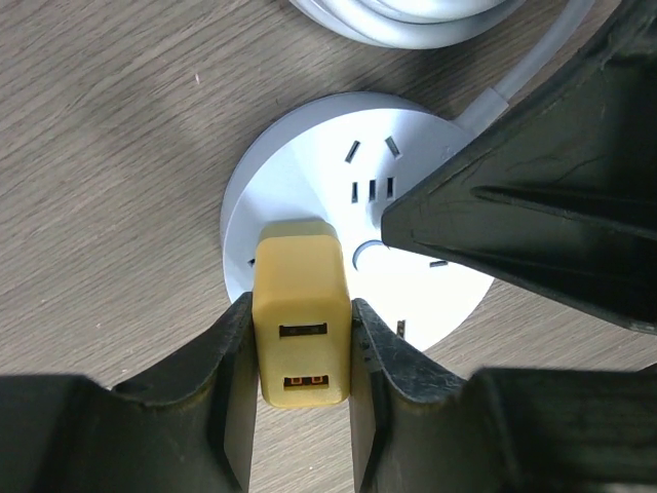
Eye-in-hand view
Question: I need the actual distance from the yellow plug at pixel (301, 302) to the round white socket at pixel (346, 153), not the on-screen one. In millimeters, please. Tell me briefly.
Answer: The distance is about 55 millimetres.

Question: Measure the width of the yellow plug from the image. In millimeters, please. Tell me briefly.
Answer: It measures about 25 millimetres.

Question: Which is nearer to us in this shot, the round white socket or the yellow plug? Tell me briefly.
Answer: The nearer one is the yellow plug.

Question: What's the biggest dimension of the yellow plug, in millimeters? Tell me briefly.
Answer: Roughly 56 millimetres.

